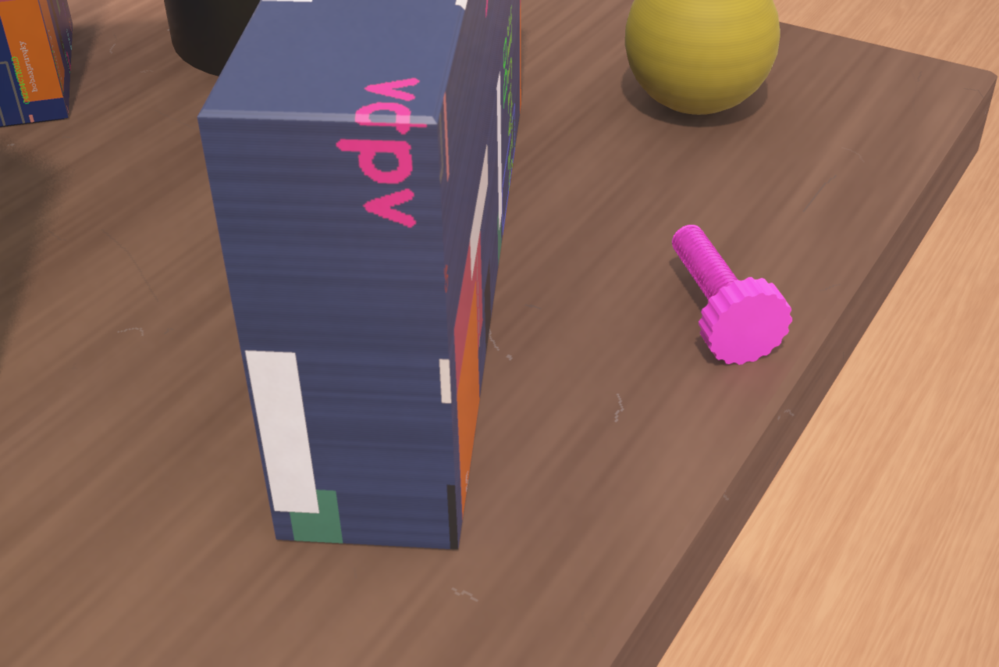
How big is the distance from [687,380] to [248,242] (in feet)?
0.37

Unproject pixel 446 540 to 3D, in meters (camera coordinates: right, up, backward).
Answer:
(-0.010, -0.038, -0.230)

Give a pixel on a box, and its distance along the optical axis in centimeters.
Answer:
[365,251], 19.0 centimeters

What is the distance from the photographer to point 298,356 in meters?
0.20

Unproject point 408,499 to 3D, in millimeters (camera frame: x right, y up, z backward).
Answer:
(-16, -30, -224)

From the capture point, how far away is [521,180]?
13.06 inches

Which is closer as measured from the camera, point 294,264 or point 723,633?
point 294,264

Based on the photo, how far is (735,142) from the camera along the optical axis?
0.34 metres

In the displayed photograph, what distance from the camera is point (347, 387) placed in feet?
0.68

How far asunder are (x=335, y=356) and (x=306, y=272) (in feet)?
0.06

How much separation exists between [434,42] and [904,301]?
4.317 ft

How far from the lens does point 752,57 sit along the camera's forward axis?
0.33 m

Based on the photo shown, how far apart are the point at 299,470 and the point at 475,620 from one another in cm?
4.1

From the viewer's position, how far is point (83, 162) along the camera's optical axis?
34.2 cm

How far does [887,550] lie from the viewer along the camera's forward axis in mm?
1135

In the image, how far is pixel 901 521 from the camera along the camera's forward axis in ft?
3.81

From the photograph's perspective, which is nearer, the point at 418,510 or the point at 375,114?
the point at 375,114

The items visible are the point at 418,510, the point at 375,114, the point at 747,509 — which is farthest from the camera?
the point at 747,509
